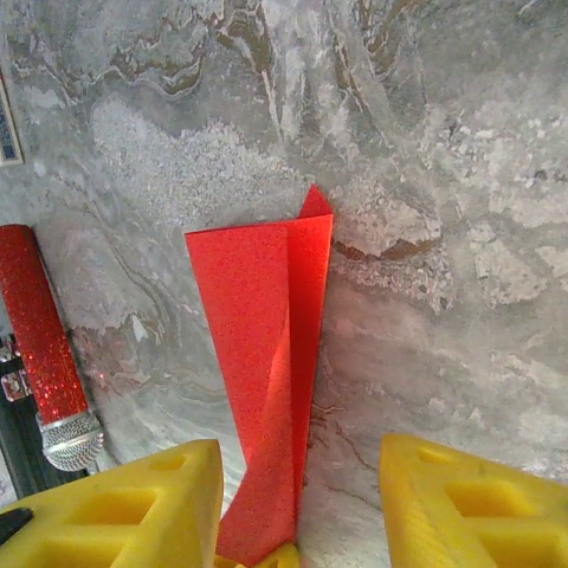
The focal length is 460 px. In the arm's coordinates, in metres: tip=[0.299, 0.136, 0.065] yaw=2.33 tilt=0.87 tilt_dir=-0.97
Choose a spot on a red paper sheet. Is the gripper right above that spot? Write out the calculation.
Red paper sheet: pixel (259, 272)
Where the gripper would land: (444, 374)
Error right in the picture ≈ -0.068 m
Error up in the picture ≈ 0.017 m
Picture right, in the arm's axes = (cos(yaw), sin(yaw)) = (cos(2.33), sin(2.33)) = (-0.688, 0.725)
Picture up, in the arm's axes = (-sin(yaw), cos(yaw)) = (-0.725, -0.688)
Move = error right × picture right + error up × picture up = -0.068 × (-0.688, 0.725) + 0.017 × (-0.725, -0.688) = (0.034, -0.061) m
New position = tip + move = (0.299, 0.136) + (0.034, -0.061) = (0.333, 0.075) m
Length of the move = √(0.034² + (-0.061)²) = 0.070 m
Lined up (within 0.02 m)? 0.070 ≥ 0.02, so no
